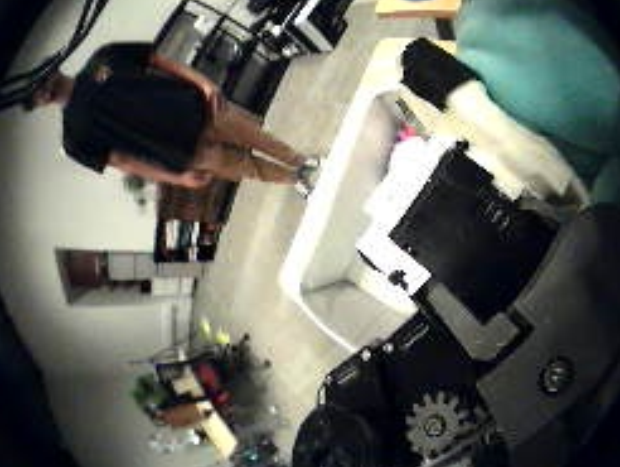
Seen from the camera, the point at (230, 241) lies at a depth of 216 centimetres.
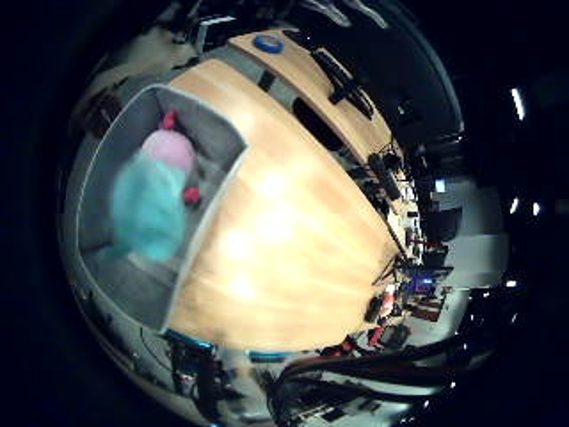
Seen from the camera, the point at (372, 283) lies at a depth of 67 centimetres.
